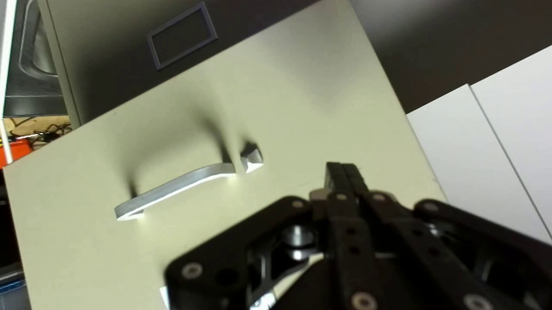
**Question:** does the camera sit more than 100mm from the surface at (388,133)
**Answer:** Yep.

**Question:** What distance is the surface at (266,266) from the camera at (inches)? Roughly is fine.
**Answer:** The camera is 4in from the surface at (266,266).

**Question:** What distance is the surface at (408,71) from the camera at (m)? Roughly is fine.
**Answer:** It's 1.11m away.

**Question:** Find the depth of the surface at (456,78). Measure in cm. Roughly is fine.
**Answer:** The depth is 95cm.

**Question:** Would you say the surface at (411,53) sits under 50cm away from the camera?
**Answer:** Nope.

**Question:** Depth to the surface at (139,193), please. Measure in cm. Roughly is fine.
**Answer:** About 26cm.

